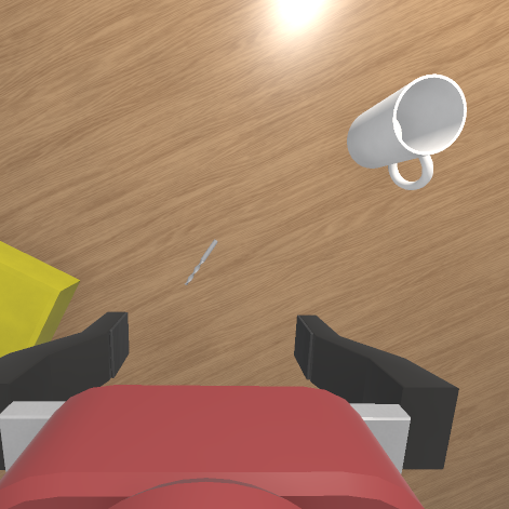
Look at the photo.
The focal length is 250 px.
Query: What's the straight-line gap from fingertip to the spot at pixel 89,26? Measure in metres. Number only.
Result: 0.400
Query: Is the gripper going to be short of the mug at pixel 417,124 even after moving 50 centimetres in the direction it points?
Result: No.
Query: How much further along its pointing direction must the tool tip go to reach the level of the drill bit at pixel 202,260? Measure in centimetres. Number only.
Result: 22.8
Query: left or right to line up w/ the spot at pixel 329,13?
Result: right
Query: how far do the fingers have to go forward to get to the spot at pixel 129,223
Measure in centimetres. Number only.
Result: 23.2
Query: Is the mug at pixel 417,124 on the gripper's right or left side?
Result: right
